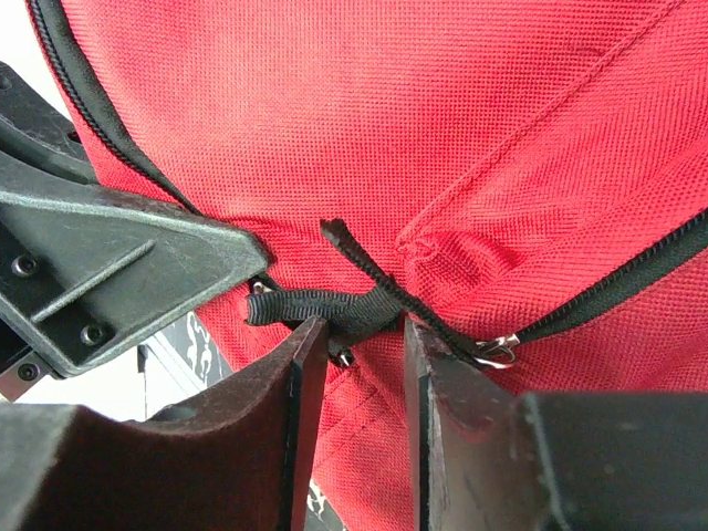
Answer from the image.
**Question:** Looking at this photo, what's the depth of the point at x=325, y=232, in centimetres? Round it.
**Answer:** 13 cm

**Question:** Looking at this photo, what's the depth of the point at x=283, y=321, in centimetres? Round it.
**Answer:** 15 cm

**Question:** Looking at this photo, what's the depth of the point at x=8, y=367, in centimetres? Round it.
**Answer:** 16 cm

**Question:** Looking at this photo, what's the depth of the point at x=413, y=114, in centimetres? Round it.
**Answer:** 12 cm

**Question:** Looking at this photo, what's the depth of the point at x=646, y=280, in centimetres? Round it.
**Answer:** 10 cm

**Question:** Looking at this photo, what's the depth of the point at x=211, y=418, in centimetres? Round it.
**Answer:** 7 cm

